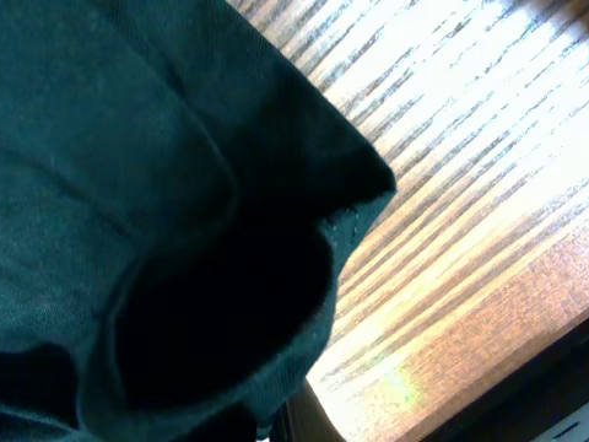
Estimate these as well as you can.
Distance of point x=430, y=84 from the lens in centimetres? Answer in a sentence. Its depth is about 9.8cm.
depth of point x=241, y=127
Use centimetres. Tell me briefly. Close to 9.0cm.
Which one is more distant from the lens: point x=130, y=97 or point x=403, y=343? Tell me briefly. Looks like point x=403, y=343.
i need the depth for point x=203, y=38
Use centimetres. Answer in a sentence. I'd estimate 7.6cm.
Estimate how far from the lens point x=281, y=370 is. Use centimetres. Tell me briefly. Maybe 7.8cm.
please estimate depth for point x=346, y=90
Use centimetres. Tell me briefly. Maybe 9.0cm.
